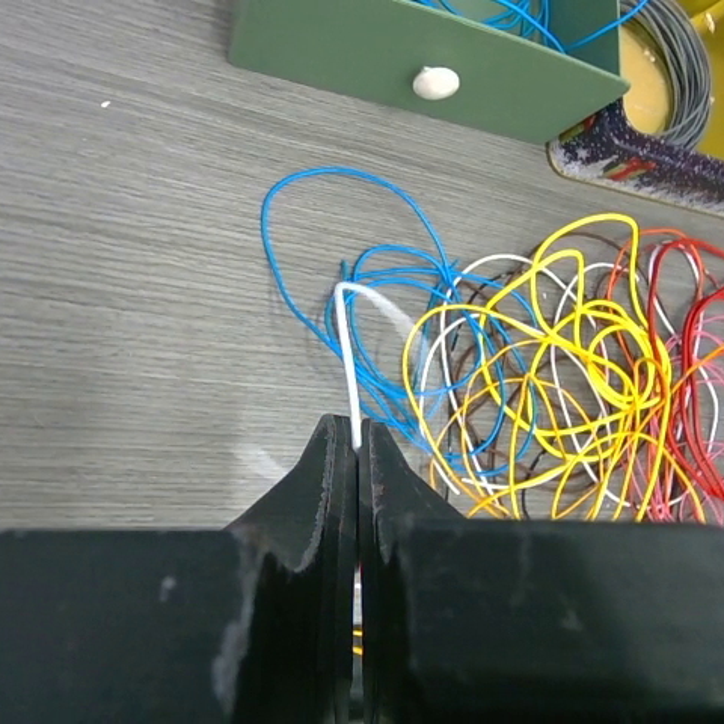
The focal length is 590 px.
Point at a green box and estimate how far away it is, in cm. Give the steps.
Location: (525, 91)
Edge pixels: (232, 38), (624, 93)
Size in the image = √((624 − 232)² + (93 − 38)²) = 396 px
Physical size ≈ 18.5 cm
Depth = focal length × physical size / size in the image = 590 × 18.5 / 396 = 27.6 cm
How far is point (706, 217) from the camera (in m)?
0.392
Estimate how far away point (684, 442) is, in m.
0.352
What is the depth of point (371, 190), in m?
0.294
